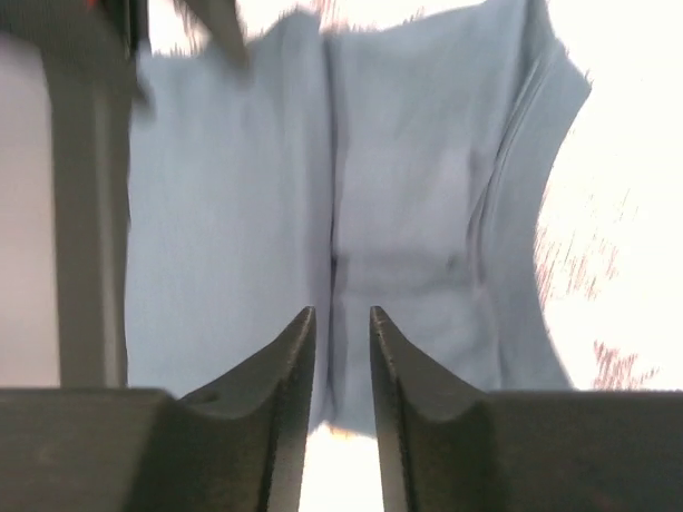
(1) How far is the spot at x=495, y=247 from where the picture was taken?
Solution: 24.0cm
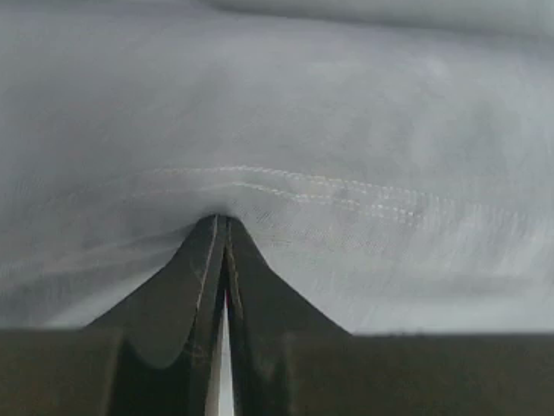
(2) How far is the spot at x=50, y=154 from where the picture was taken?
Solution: 12.5cm
